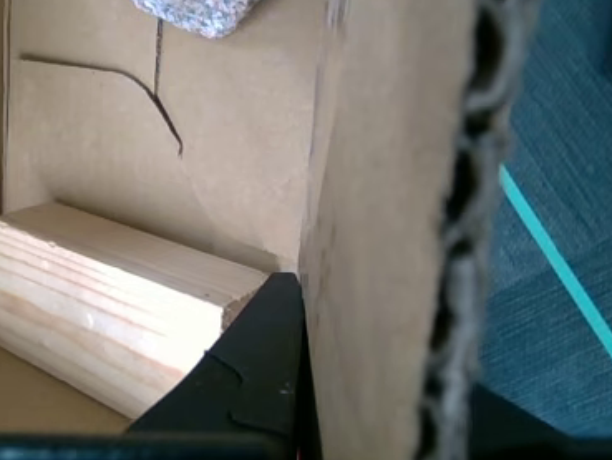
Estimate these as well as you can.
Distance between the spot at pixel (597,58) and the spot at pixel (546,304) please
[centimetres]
Approximately 9.2 cm.
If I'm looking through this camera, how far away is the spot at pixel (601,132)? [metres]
Approximately 0.240 m.
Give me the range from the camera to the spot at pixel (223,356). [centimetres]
Approximately 7.3 cm.
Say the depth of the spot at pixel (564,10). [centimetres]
Approximately 24.0 cm.
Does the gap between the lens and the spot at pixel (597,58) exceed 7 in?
Yep.
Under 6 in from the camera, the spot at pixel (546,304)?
Nope.
